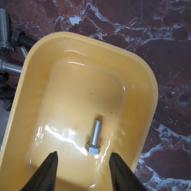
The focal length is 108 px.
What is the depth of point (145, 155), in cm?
19.6
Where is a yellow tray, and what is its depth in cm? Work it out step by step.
Location: (147, 92)
Edges: (12, 106), (144, 142)
Size in the image = √((144 − 12)² + (142 − 106)²) = 137 px
Actual size ≈ 16.5 cm
Depth = focal length × actual size / size in the image = 108 × 16.5 / 137 = 13.0 cm
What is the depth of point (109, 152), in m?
0.19
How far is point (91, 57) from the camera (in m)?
0.16
